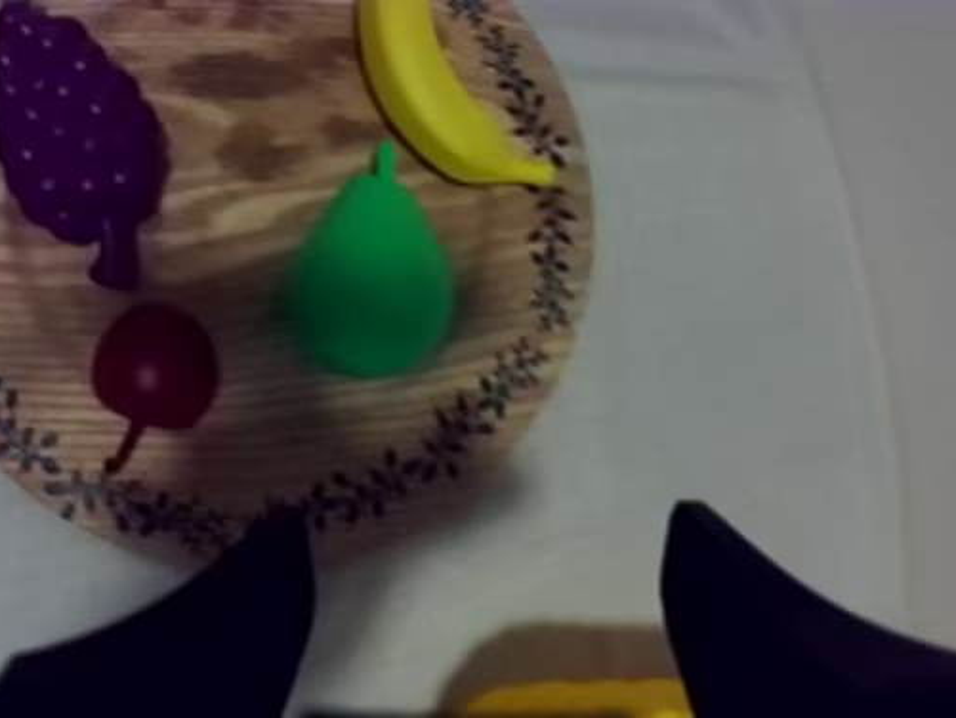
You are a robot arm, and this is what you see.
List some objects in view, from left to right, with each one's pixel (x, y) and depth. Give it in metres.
- red toy cherry: [155, 367], 0.226 m
- green toy pear: [369, 293], 0.251 m
- yellow object: [409, 73], 0.280 m

